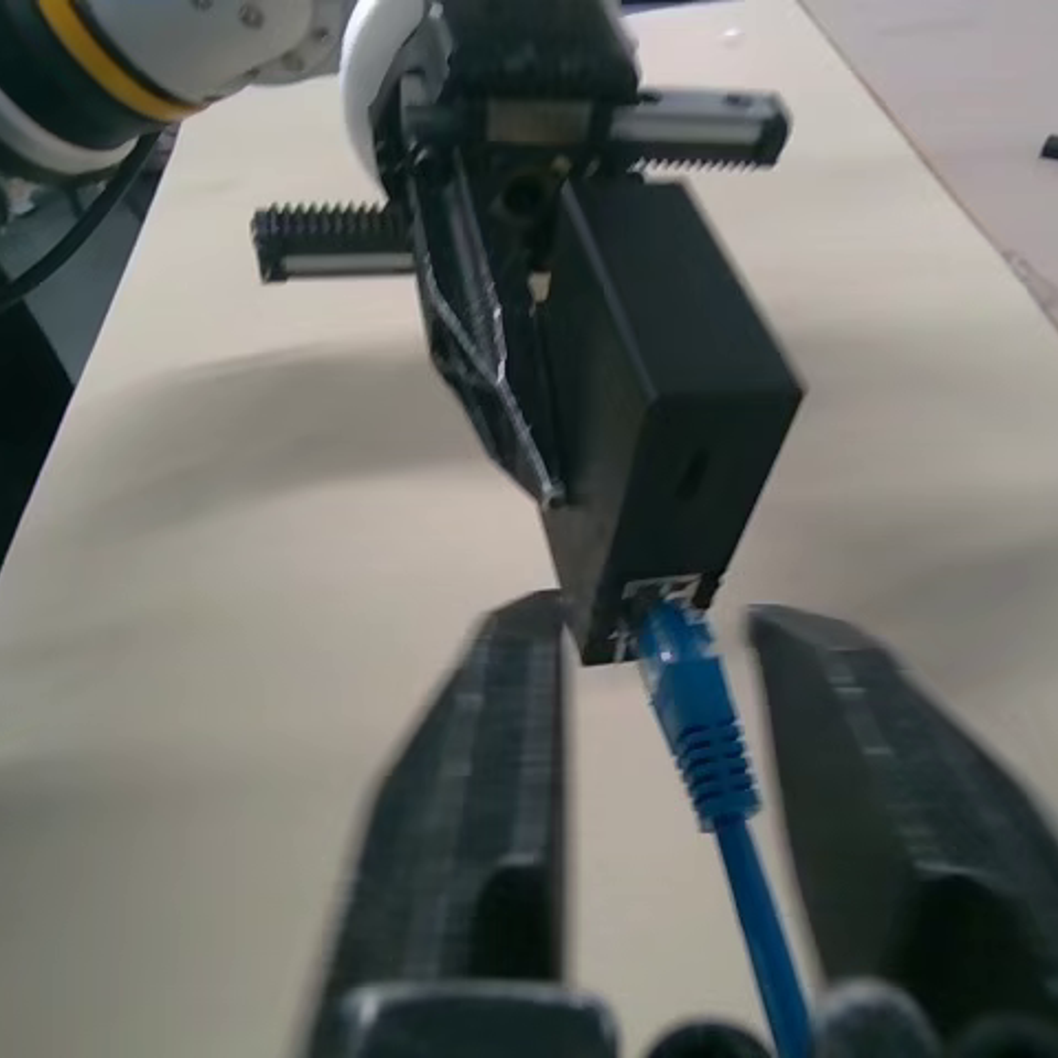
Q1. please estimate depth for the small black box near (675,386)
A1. approx. 9.5 cm

